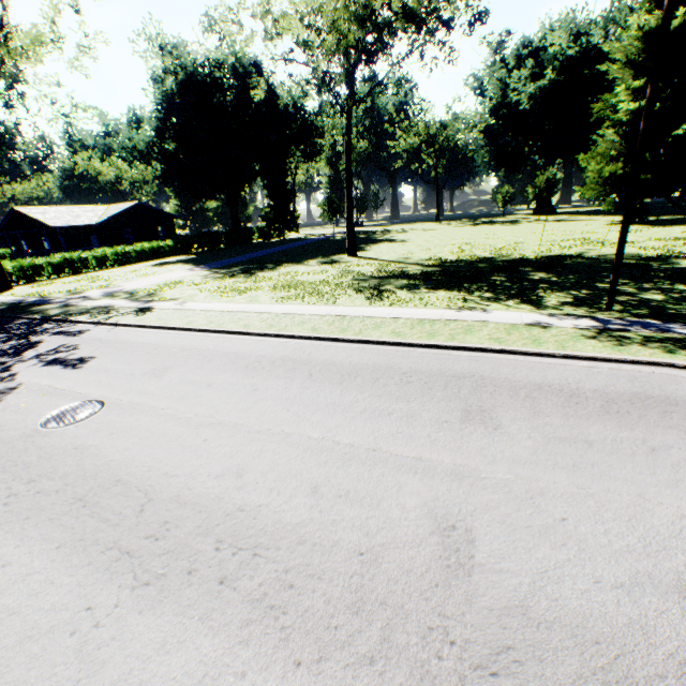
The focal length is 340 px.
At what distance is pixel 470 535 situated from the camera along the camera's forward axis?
393 centimetres

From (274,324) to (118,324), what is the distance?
22.9ft

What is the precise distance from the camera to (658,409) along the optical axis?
5.79 meters

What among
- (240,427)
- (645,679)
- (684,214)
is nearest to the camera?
(645,679)

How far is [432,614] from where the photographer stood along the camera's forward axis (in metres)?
3.21

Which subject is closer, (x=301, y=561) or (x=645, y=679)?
(x=645, y=679)

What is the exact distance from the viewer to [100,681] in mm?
2951

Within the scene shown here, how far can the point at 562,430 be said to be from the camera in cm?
551

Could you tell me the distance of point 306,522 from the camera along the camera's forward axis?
427cm

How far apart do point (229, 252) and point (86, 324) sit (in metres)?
28.6

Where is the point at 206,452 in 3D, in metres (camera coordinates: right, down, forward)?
(-2.28, 1.84, 5.73)

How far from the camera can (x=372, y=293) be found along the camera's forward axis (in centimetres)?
1541

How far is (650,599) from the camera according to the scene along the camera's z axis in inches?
125

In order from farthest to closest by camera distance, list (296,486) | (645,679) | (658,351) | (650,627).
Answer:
(658,351), (296,486), (650,627), (645,679)

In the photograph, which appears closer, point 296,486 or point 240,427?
point 296,486

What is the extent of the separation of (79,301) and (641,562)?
23764 millimetres

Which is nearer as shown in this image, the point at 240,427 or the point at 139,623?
the point at 139,623

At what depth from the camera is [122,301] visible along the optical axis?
1789 cm

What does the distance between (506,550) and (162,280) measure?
26.3 metres

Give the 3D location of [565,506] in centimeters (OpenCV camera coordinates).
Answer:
(271, 199, 417)

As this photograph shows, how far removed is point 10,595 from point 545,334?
35.4ft

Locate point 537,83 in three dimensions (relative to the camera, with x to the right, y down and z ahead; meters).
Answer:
(25.58, -34.17, 45.09)

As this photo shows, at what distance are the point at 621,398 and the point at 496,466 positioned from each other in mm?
3237
